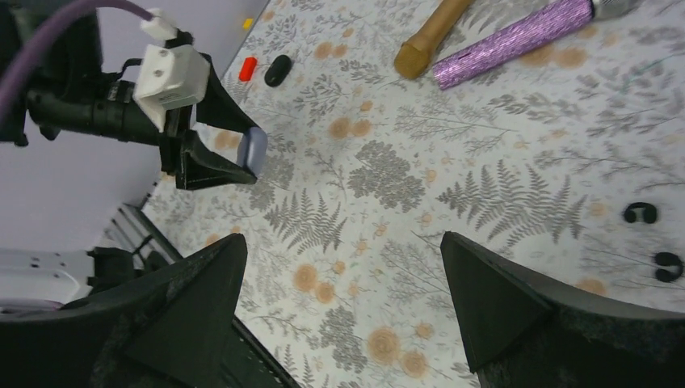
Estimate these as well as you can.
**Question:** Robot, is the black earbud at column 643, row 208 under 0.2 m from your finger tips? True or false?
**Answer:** False.

